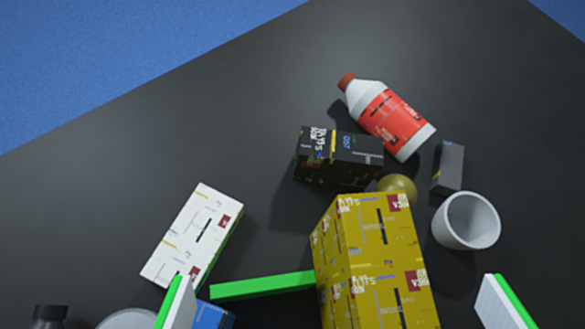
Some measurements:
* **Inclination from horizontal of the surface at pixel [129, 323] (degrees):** 0
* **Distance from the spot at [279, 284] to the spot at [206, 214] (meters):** 0.130
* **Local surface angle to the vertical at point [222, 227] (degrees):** 89
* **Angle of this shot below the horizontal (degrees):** 64
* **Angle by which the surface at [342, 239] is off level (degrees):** 88
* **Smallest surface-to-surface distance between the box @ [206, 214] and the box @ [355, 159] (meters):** 0.083
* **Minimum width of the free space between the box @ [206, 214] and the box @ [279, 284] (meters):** 0.018
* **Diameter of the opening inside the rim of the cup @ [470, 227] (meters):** 0.067
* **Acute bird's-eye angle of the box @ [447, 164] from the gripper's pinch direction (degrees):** 73
